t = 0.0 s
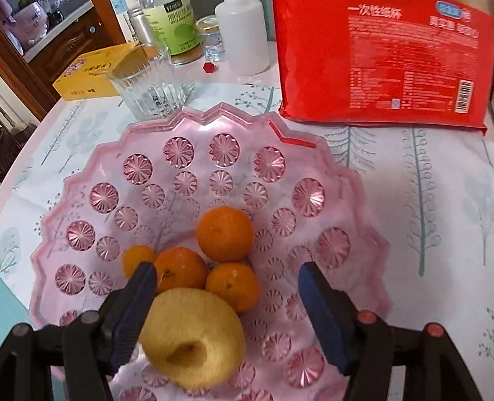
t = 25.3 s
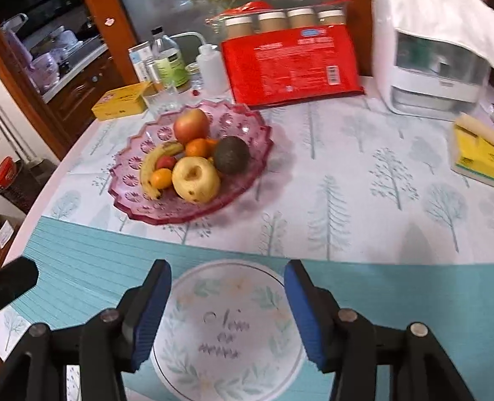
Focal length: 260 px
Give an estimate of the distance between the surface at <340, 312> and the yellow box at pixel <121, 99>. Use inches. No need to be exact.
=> 29
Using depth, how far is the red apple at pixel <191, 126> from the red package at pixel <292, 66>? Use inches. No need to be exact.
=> 9
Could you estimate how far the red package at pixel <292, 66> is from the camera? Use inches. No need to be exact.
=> 18
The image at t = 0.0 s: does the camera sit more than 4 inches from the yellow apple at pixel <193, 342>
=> yes
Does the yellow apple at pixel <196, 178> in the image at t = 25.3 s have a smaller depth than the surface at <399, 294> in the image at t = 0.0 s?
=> no
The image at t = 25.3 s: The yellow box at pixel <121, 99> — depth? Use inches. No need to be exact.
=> 24
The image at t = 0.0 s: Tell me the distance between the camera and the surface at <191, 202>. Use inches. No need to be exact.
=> 9
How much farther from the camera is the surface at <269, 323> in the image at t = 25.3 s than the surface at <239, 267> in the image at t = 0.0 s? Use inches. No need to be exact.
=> 4
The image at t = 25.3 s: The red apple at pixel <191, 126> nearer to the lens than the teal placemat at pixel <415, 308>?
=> no
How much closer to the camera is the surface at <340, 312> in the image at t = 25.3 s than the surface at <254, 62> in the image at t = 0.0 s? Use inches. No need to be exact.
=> 9
